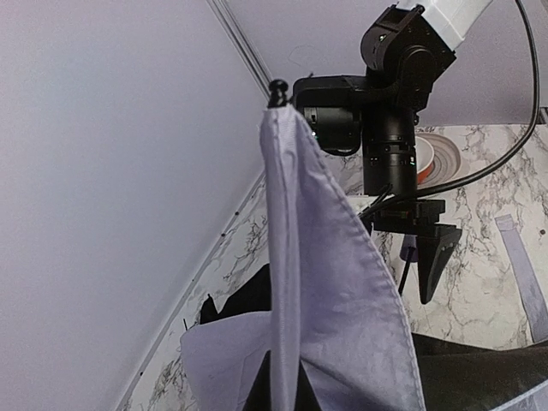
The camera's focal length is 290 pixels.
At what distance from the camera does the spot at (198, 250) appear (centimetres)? 66.6 centimetres.
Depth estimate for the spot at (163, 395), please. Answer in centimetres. 44.1 centimetres.
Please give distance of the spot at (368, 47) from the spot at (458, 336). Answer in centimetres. 35.7 centimetres.
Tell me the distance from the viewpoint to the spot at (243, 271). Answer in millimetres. 573 millimetres.
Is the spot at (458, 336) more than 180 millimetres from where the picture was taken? Yep.
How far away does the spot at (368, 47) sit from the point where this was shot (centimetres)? 24.0 centimetres.
